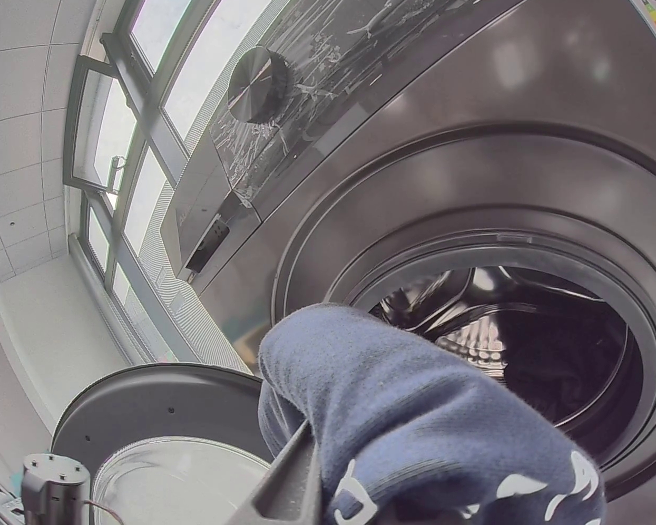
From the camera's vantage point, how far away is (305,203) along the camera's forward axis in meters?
0.22

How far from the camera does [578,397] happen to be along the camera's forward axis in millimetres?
242

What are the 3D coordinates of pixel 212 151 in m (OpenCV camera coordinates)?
(-0.115, -0.110, 0.250)

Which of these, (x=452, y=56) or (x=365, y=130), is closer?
(x=452, y=56)

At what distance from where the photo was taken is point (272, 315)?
0.984 ft

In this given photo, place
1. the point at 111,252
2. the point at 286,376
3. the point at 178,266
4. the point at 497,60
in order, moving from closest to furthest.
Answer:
the point at 286,376 → the point at 497,60 → the point at 178,266 → the point at 111,252

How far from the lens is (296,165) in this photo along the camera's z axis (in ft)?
0.67

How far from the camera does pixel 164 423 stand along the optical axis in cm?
25.9

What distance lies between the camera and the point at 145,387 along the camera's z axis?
0.26 meters

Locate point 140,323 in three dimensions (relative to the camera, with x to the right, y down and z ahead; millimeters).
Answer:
(-2133, 674, 2721)

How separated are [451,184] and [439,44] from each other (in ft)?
0.28

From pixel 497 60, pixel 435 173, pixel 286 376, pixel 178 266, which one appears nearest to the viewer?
pixel 286 376

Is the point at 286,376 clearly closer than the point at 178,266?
Yes

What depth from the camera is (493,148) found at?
0.14 metres

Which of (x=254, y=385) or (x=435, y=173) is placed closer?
(x=435, y=173)

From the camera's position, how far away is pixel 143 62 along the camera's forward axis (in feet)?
4.39

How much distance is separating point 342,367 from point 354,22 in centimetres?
19.1

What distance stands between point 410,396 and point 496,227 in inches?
5.58

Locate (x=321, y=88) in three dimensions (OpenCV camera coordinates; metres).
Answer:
(-0.005, -0.117, 0.165)

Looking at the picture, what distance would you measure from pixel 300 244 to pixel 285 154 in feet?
0.26

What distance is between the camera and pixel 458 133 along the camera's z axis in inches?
5.65

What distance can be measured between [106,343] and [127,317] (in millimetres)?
419

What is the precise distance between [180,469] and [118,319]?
3632mm
